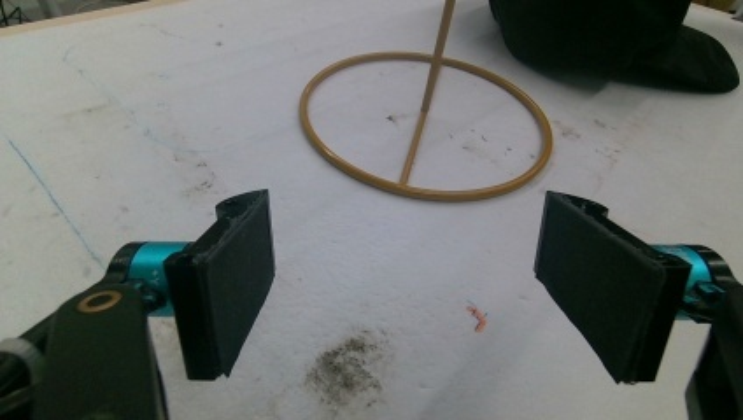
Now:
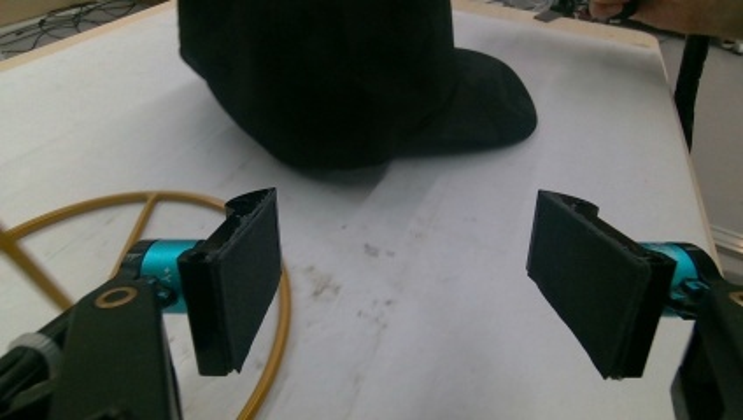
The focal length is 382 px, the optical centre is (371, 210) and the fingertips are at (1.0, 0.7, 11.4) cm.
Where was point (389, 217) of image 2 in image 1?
[611, 110]
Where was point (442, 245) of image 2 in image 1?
[655, 134]
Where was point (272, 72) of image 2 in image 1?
out of view
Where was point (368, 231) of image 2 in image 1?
[596, 114]
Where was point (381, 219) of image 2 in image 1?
[605, 110]
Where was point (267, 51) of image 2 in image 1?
out of view
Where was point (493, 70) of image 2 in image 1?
[703, 38]
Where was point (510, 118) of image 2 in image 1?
[718, 72]
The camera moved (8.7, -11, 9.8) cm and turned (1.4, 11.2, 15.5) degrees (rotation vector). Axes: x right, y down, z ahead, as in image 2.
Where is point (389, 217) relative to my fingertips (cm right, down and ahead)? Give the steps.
In image 1: (611, 110)
Lens distortion: small
With the camera's turn undone = (611, 110) rotated by (-1.4, -11.2, -15.5) degrees = (487, 83)
Parallax in y = 83 - 217 = -134 px
Pixels from centre = 83 - 210 = -127 px
Depth = (focal length · move down - pixels from centre · move ahead) / parallax = (382 · (-11) - (-127) · 9.8) / (-134) = (-4202 - (-1244.6)) / (-134) = -2957.4 / (-134) = 22.1 cm
Right of the camera = (x - centre x) · depth / focal length = (389 - 371) · 22.1 / 382 = 1.0 cm
Down from the camera = (y - centre y) · depth / focal length = (217 - 210) · 22.1 / 382 = 0.4 cm
From the fingertips = (right, down, depth) - fingertips = (1.0, 0.4, 22.1) - (1.0, 0.7, 11.4) = (0.0, -0.3, 10.7) cm
Between the fingers? no
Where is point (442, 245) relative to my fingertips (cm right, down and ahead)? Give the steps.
In image 1: (655, 134)
Lens distortion: small
With the camera's turn undone = (655, 134) rotated by (-1.4, -11.2, -15.5) degrees = (527, 96)
Parallax in y = 96 - 245 = -149 px
Pixels from centre = 96 - 210 = -114 px
Depth = (focal length · move down - pixels from centre · move ahead) / parallax = (382 · (-11) - (-114) · 9.8) / (-149) = (-4202 - (-1117.2)) / (-149) = -3084.8 / (-149) = 20.7 cm
Right of the camera = (x - centre x) · depth / focal length = (442 - 371) · 20.7 / 382 = 3.8 cm
Down from the camera = (y - centre y) · depth / focal length = (245 - 210) · 20.7 / 382 = 1.9 cm
From the fingertips = (right, down, depth) - fingertips = (3.8, 1.9, 20.7) - (1.0, 0.7, 11.4) = (2.8, 1.2, 9.3) cm
Between the fingers? no
